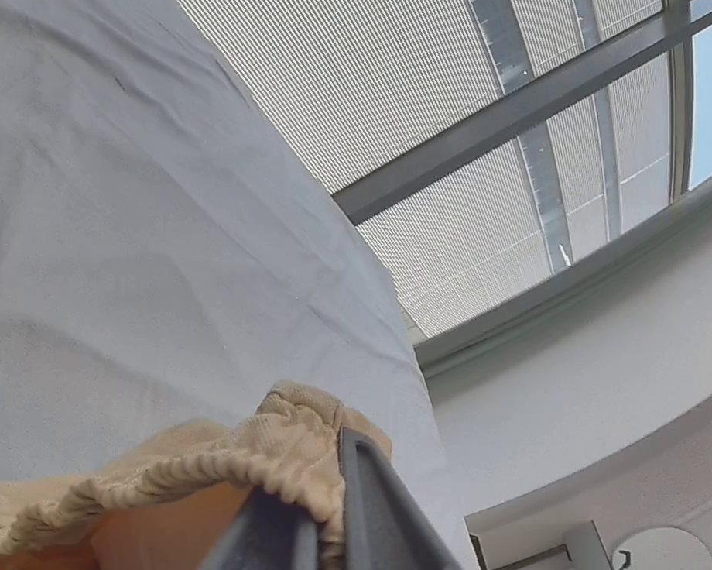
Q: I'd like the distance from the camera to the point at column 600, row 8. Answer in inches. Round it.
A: 46 inches.
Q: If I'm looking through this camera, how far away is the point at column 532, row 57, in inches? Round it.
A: 50 inches.
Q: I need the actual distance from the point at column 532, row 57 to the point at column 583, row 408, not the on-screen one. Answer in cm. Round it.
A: 155 centimetres.
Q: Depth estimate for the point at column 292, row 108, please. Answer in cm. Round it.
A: 122 centimetres.
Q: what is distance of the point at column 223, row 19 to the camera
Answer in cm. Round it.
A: 95 centimetres.
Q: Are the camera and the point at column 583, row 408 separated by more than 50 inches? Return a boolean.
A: True
